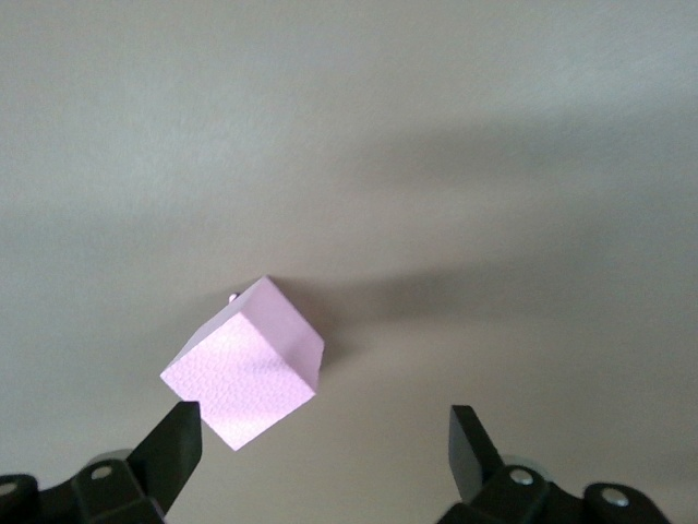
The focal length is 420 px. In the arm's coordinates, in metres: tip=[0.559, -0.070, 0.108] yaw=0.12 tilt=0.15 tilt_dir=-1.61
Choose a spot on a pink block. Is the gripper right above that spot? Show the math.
Pink block: at (244, 377)
Spot straight below the gripper: (340, 320)
Error right in the picture ≈ -0.047 m
Error up in the picture ≈ -0.007 m
Picture right, in the arm's axes = (cos(yaw), sin(yaw)) = (cos(0.12), sin(0.12)) = (0.993, 0.120)
Picture up, in the arm's axes = (-sin(yaw), cos(yaw)) = (-0.120, 0.993)
Move = error right × picture right + error up × picture up = -0.047 × (0.993, 0.120) + (-0.007) × (-0.120, 0.993) = (-0.046, -0.013) m
New position = tip + move = (0.559, -0.070) + (-0.046, -0.013) = (0.513, -0.083) m
Distance to move = √((-0.046)² + (-0.013)²) = 0.048 m
Lined up (within 0.02 m)? 0.048 ≥ 0.02, so no
